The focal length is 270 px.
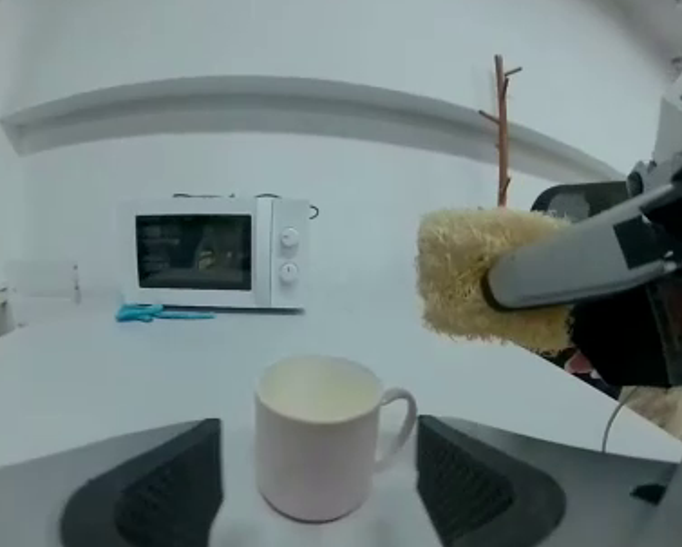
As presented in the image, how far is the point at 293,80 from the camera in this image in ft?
2.71

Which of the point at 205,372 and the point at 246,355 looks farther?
the point at 246,355

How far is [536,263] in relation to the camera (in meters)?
0.10

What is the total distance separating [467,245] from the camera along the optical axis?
12.5cm

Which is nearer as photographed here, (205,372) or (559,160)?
(205,372)

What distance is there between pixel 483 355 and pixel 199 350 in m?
0.46

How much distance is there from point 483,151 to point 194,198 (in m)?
1.18

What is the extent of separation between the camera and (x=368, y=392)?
160 millimetres

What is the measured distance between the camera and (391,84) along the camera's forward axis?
0.87 metres

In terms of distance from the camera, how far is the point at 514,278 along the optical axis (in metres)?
0.11

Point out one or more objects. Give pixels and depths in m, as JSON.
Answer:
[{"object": "scrubber", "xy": [471, 276], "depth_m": 0.126}, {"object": "cup", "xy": [321, 437], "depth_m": 0.134}]

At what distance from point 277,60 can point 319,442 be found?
3.504ft

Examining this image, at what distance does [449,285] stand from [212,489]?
13.0 centimetres

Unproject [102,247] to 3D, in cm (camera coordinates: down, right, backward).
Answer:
(-11.8, -95.8, -87.2)

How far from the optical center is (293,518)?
145 millimetres

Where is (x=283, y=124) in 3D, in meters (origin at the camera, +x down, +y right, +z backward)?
(-0.570, -0.212, -0.954)

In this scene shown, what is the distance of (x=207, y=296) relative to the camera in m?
0.54

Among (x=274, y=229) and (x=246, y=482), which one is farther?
(x=274, y=229)
